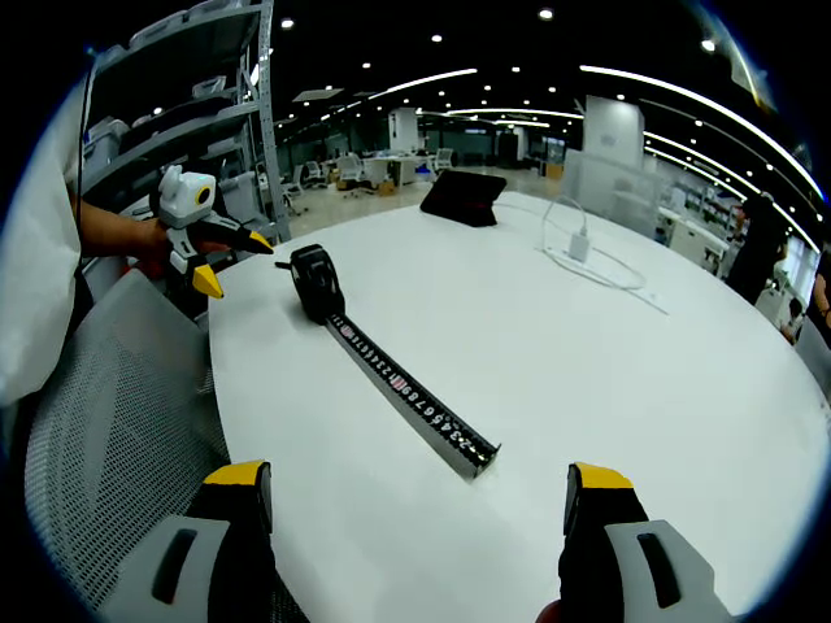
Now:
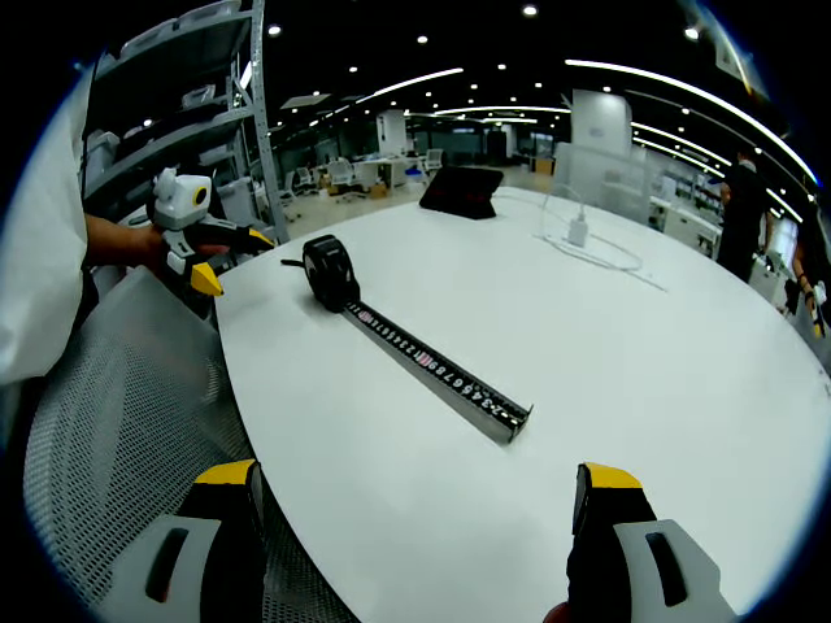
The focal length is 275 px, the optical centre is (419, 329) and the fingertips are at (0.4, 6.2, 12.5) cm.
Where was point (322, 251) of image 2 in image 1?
[307, 262]
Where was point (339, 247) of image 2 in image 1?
[325, 258]
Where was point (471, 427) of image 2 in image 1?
[439, 458]
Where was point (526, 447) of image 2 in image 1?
[492, 483]
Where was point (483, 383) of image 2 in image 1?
[454, 414]
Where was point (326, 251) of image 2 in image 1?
[311, 262]
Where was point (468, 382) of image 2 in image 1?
[439, 411]
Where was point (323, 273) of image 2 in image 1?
[308, 284]
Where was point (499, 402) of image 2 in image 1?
[468, 435]
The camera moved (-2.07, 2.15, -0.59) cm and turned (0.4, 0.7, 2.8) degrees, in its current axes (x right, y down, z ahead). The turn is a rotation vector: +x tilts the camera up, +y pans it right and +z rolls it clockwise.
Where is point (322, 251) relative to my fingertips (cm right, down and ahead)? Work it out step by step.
In image 1: (307, 262)
Lens distortion: too large to triangulate
Depth by eye ≈ 29.5 cm
Right of the camera ≈ -11.2 cm
Down from the camera ≈ -9.1 cm
Offset = (right, down, depth) - fingertips = (-11.2, -9.1, 29.5) - (0.4, 6.2, 12.5) = (-11.6, -15.3, 17.0) cm
Between the fingers? no
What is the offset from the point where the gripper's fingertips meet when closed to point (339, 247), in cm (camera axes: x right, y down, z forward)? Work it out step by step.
In image 1: (325, 258)
Lens distortion: small
With the camera's turn undone = (325, 258) rotated by (-0.4, -0.7, -2.8) degrees = (318, 265)
Parallax in x = 318 - 339 = -21 px
Pixels from centre = 318 - 419 = -101 px
Depth = (focal length × move right - pixels from centre × move ahead) / parallax = (275 × (-2.07) - (-101) × (-0.59)) / (-21) = (-569.25 - 59.59) / (-21) = -628.84 / (-21) = 29.9 cm
Right of the camera ≈ -9.3 cm
Down from the camera ≈ -9.6 cm
Offset = (right, down, depth) - fingertips = (-9.3, -9.6, 29.9) - (0.4, 6.2, 12.5) = (-9.7, -15.8, 17.4) cm
Between the fingers? no
